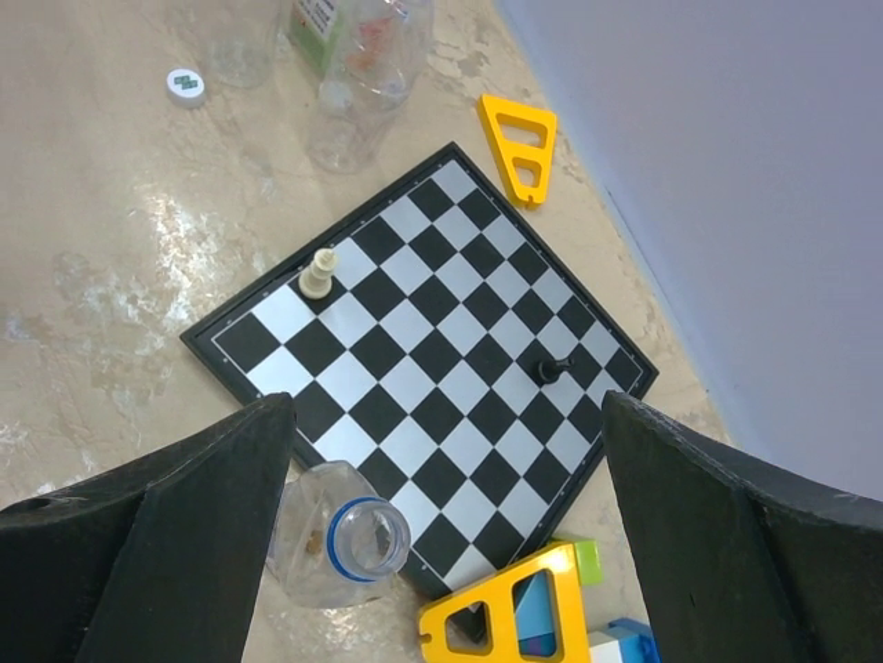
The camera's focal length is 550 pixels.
The sideways direction that takes the gripper toward the white cap at (185, 86) is left.
Moving the black-and-silver chessboard at (406, 369) over to the white cap at (185, 86) requires a horizontal shift in the frame to the left.
The vertical direction in the picture that takes the white cap at (185, 86) to the black-and-silver chessboard at (406, 369) is down.
